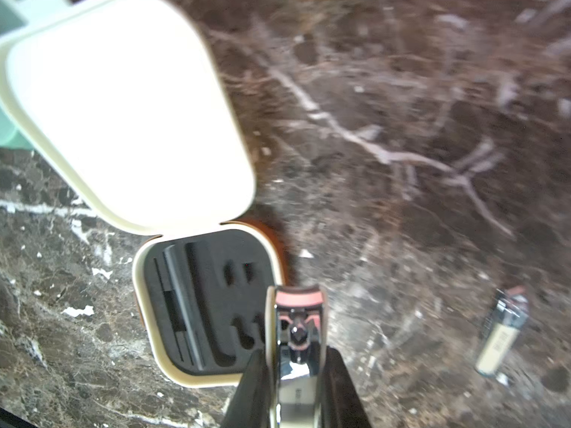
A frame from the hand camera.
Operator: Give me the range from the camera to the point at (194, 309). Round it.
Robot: 18 cm.
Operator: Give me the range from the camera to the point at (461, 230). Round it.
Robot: 15 cm.
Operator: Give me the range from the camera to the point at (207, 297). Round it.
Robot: 18 cm.
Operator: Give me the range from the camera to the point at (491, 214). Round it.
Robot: 15 cm.
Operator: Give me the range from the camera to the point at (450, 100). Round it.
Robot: 15 cm.
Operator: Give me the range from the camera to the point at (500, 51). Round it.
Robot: 14 cm.
